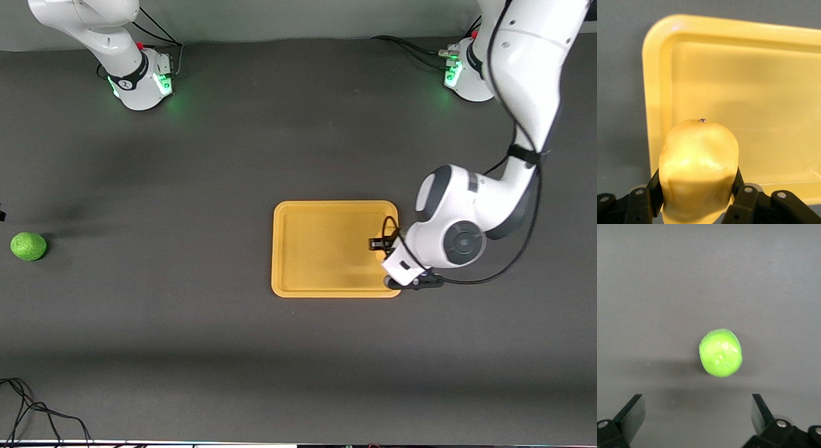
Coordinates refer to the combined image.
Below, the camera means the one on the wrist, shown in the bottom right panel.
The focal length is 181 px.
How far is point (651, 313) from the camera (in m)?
0.33
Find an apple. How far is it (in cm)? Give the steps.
Position in the image: (720, 352)
Edge pixels: (700, 359), (740, 347)
Size in the image = sqrt((740 - 700)^2 + (359 - 347)^2) = 42 px
Actual size ≈ 6.1 cm
Distance = focal length * actual size / size in the image = 181 * 6.1 / 42 = 26.3 cm
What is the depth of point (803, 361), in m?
0.32
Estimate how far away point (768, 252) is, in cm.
30.4
